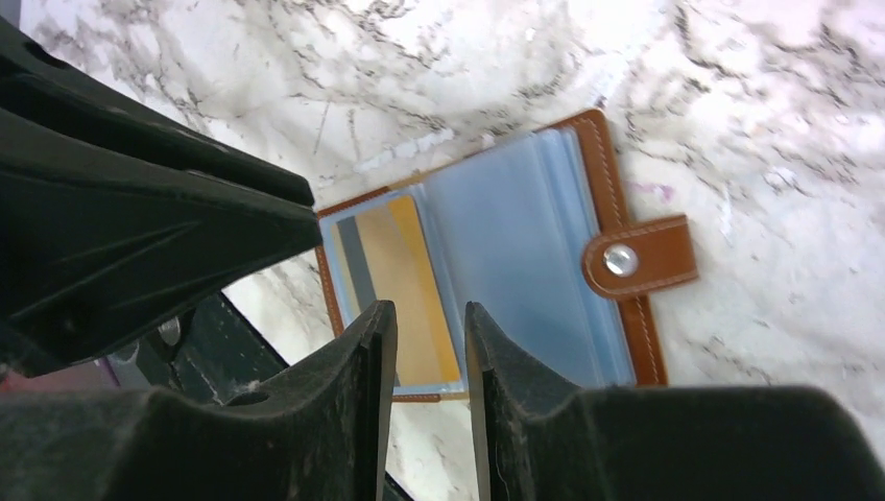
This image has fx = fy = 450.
You're trying to reach the card holder at column 505, row 232. Move left or right?
=> It's right for the card holder at column 505, row 232.
You're trying to reach the gold credit card at column 379, row 244. Move left or right?
=> It's left for the gold credit card at column 379, row 244.
The card holder at column 505, row 232: still ahead of the fingertips after they advance 3 inches in the direction they face? (Y/N)
=> N.
What advance is still needed to bring the fingertips level with the gold credit card at column 379, row 244? (Unit: inches)
=> Roughly 2.3 inches ahead of the tips.
